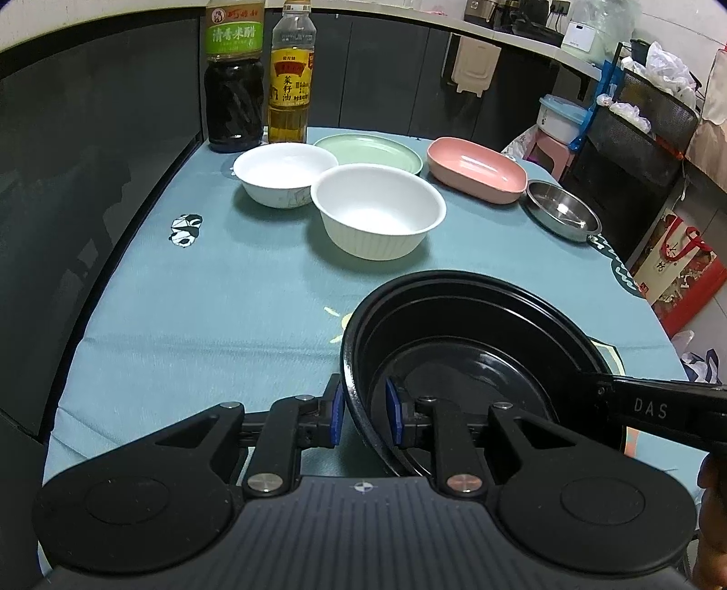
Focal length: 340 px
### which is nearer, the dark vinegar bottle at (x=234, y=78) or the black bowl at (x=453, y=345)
black bowl

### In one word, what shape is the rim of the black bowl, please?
Round

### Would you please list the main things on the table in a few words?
Bowls, a plate, a pink dish and two bottles.

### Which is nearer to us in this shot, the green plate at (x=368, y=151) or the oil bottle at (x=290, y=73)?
oil bottle

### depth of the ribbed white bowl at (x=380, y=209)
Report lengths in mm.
328

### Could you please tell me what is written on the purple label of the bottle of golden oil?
The label is yellow, with Chinese characters.

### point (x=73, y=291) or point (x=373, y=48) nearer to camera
point (x=73, y=291)

